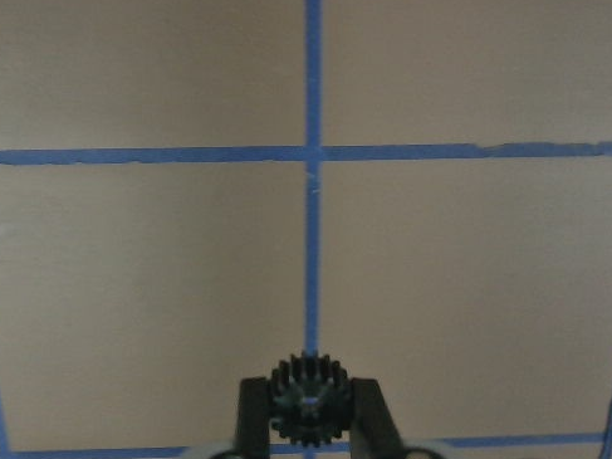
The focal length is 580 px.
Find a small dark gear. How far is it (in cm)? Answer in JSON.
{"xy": [311, 390], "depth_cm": 14.7}
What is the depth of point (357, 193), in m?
0.388
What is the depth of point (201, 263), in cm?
40.2
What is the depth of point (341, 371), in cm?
15.2
